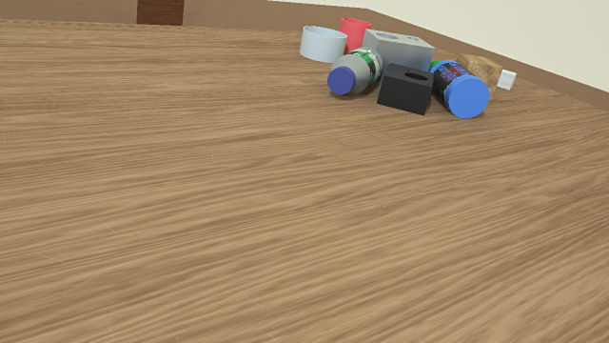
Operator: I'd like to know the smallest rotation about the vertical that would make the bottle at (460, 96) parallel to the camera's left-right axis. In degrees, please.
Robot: 85
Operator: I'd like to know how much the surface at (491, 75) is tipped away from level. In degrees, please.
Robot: 90
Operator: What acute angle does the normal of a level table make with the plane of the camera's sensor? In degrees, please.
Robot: 25
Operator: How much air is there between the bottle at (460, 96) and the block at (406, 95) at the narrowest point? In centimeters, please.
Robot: 0.4
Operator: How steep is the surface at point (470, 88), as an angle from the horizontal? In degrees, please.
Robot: 90
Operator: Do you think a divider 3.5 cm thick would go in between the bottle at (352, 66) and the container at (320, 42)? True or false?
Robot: True
